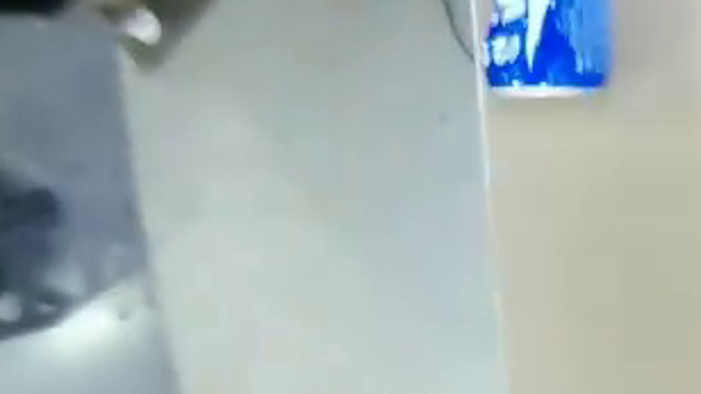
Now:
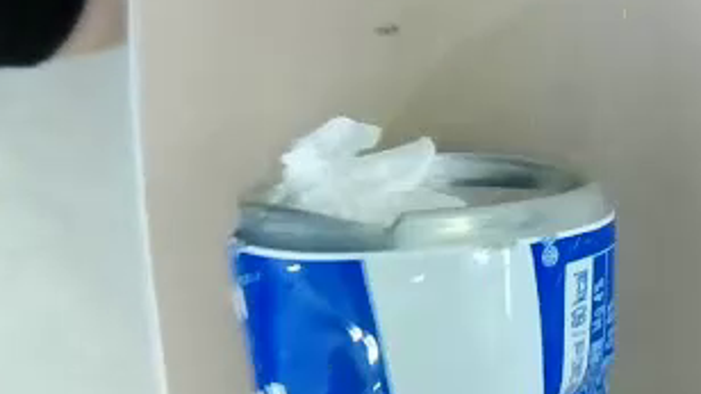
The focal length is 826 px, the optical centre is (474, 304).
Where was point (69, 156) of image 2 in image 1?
[316, 120]
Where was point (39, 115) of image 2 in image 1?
[289, 88]
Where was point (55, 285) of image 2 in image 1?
[304, 233]
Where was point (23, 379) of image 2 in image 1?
[272, 319]
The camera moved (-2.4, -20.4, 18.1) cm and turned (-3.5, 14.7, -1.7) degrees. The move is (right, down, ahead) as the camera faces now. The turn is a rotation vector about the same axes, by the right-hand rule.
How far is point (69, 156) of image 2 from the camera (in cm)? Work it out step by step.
Same point in image 1: (316, 120)
Lens distortion: too large to triangulate
Estimated depth ≈ 109.0 cm
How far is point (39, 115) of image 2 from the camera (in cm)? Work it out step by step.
Same point in image 1: (289, 88)
Lens distortion: too large to triangulate
Estimated depth ≈ 107.7 cm
